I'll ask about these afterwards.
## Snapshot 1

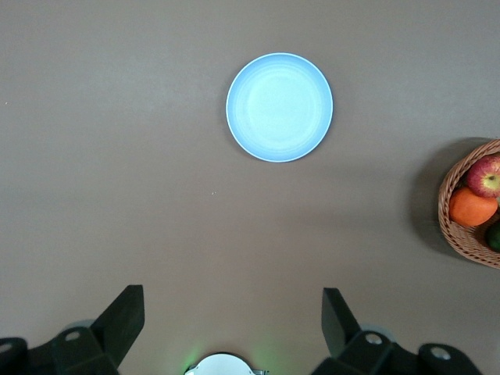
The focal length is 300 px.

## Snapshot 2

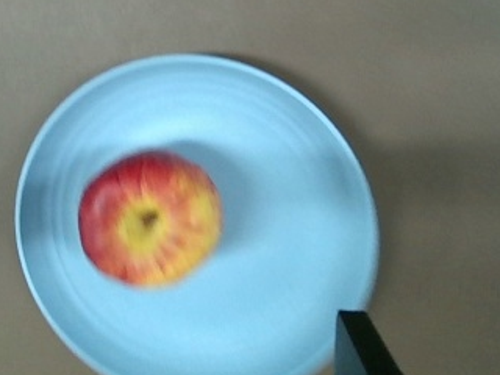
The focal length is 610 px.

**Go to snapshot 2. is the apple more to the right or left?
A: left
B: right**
A

